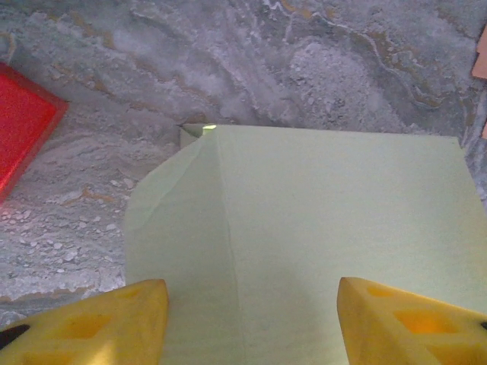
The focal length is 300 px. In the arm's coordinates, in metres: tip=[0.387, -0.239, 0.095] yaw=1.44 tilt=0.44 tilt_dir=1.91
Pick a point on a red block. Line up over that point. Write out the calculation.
Red block: at (31, 112)
Spot straight below the gripper: (250, 294)
Gap right in the picture ≈ -0.060 m
Gap up in the picture ≈ 0.056 m
Picture right, in the arm's axes = (cos(yaw), sin(yaw)) = (cos(1.44), sin(1.44)) = (0.130, 0.991)
Picture up, in the arm's axes = (-sin(yaw), cos(yaw)) = (-0.991, 0.130)
Move = gap right * picture right + gap up * picture up = -0.060 * (0.130, 0.991) + 0.056 * (-0.991, 0.130) = (-0.063, -0.052) m
Goal = tip + move = (0.387, -0.239) + (-0.063, -0.052) = (0.324, -0.291) m
Length of the move = sqrt((-0.063)^2 + (-0.052)^2) = 0.082 m
Lined up before moving (within 0.02 m)? 0.082 >= 0.02, so no
